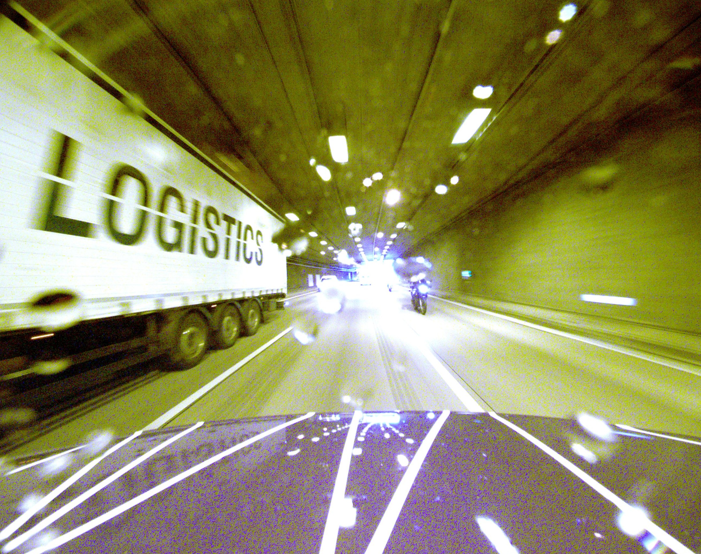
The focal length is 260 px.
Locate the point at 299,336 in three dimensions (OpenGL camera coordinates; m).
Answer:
(-1.46, -1.71, -7.59)

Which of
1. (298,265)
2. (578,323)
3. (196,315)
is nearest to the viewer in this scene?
(196,315)

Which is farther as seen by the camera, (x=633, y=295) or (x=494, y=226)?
(x=494, y=226)

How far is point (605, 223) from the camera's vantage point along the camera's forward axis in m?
6.55

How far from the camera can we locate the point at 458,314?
10.7 metres

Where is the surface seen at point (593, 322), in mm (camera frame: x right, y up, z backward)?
(6796, -1267, -7087)

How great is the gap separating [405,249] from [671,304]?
31.4m

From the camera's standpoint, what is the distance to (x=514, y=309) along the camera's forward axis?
34.6 feet

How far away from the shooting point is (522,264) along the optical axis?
10.2m

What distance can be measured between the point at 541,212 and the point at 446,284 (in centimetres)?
1170

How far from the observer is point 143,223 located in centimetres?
372

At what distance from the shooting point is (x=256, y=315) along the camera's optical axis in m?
7.55

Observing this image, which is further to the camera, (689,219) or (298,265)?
(298,265)

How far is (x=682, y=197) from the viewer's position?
4927 mm

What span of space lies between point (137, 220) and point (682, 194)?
945 cm

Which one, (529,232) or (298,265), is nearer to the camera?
(529,232)

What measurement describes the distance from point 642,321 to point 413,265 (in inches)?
1184

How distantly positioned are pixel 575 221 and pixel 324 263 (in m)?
51.1

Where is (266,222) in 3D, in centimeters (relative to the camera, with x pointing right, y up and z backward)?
(-262, 170, -831)

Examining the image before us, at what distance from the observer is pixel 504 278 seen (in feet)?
37.9

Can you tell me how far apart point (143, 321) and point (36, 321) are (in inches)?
47.6

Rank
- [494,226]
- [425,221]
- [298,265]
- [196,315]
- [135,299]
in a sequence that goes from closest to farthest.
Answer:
[135,299] < [196,315] < [494,226] < [425,221] < [298,265]

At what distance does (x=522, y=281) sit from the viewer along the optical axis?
10.3 meters
